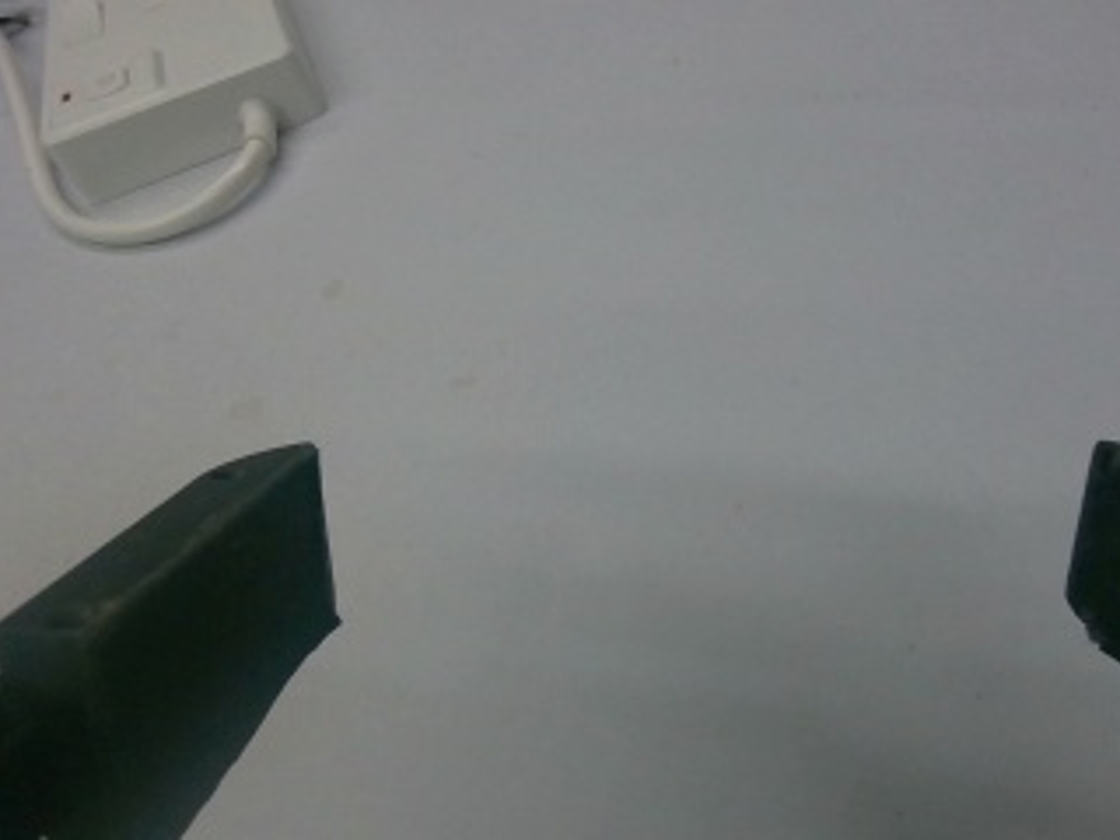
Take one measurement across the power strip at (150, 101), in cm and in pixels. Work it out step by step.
Real size ≈ 9.3 cm
Endpoints: (43, 101), (323, 101)
Apparent size = 323 - 43 = 280 px
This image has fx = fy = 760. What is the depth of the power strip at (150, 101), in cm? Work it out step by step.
Depth = focal length × real size / apparent size = 760 × 9.3 / 280 = 25.2 cm
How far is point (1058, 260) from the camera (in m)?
0.181
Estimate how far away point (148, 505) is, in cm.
17.9
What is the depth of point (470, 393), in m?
0.185
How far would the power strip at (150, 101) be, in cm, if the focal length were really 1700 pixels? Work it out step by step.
Depth = focal length × real size / apparent size = 1700 × 9.3 / 280 = 56.5 cm
